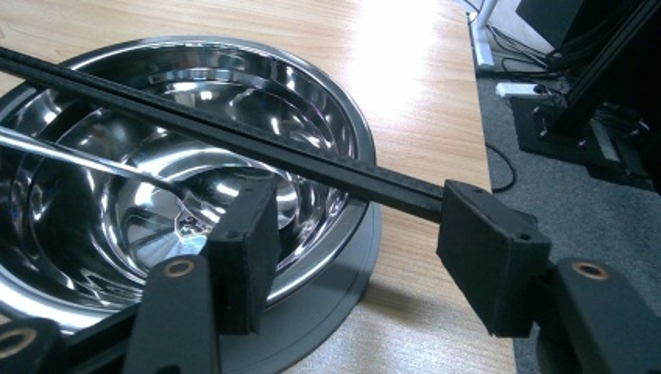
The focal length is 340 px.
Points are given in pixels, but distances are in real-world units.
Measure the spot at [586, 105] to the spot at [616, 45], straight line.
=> ~19.2 centimetres
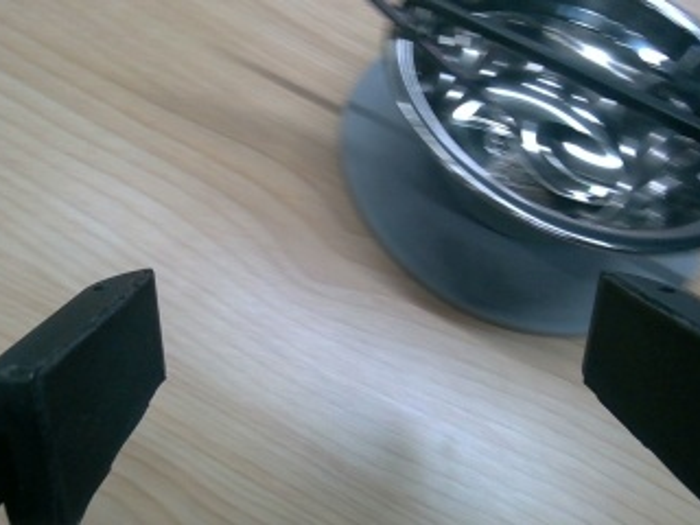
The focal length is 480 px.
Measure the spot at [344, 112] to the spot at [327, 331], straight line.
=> ~9.7 centimetres
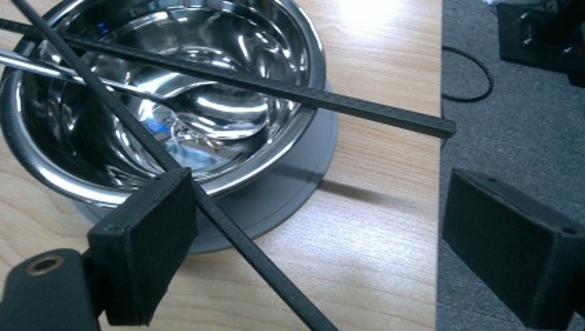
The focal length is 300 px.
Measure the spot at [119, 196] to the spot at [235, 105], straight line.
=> ~7.6 centimetres
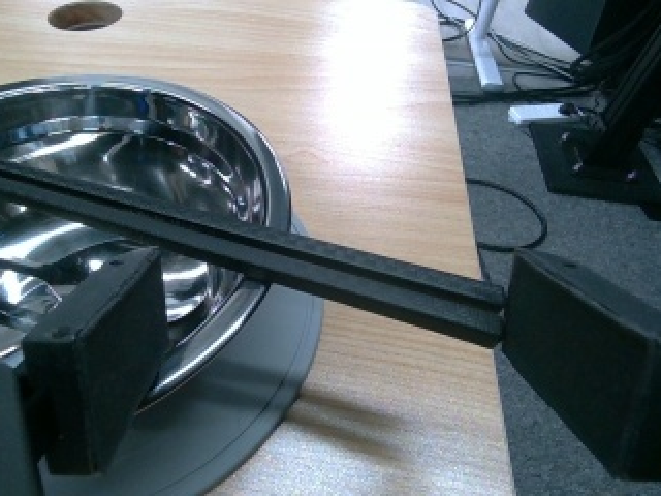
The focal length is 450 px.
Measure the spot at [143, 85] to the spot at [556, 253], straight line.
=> ~109.0 centimetres
